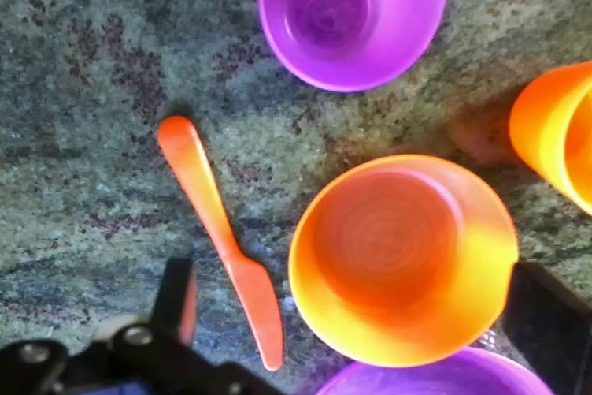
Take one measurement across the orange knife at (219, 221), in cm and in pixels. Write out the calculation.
Real size ≈ 16.7 cm
Edge pixels: (170, 117), (283, 356)
Size in pixels = √((283 − 170)² + (356 − 117)²) = 264 px
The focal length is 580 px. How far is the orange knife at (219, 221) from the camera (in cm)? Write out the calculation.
Depth = focal length × real size / size in pixels = 580 × 16.7 / 264 = 36.7 cm
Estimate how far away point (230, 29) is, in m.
0.322
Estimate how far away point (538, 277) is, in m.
0.144
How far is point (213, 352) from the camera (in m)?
0.378
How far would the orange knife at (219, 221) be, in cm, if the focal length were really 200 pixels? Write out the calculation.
Depth = focal length × real size / size in pixels = 200 × 16.7 / 264 = 12.7 cm
